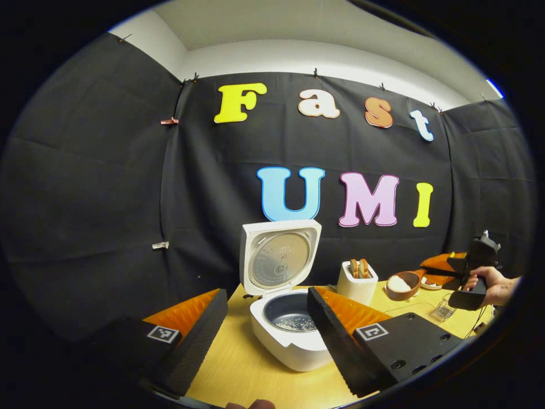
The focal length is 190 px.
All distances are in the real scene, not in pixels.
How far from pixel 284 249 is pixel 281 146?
0.59m

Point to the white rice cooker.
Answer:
(290, 347)

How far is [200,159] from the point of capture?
0.83 metres

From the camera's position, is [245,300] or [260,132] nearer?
[245,300]

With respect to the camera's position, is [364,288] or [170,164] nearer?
[364,288]

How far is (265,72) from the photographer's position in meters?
0.83

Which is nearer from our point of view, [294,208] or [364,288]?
[364,288]

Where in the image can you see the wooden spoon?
(402, 284)

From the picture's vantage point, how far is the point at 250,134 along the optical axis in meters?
0.84

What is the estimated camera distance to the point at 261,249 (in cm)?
43.1

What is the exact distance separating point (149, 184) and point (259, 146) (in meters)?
0.57

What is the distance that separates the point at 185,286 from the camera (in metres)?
0.82

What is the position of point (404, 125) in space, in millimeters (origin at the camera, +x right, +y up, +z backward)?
(849, 570, -823)

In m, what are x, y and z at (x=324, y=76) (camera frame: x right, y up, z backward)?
(0.336, 0.896, -0.823)

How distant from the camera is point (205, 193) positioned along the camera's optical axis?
2.732 feet

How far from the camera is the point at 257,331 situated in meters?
0.38

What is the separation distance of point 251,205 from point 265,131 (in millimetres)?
425

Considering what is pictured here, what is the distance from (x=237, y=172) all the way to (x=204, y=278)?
650 mm

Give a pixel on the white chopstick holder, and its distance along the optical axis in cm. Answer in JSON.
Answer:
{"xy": [356, 283], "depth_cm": 54.5}

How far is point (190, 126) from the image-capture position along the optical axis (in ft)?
2.72
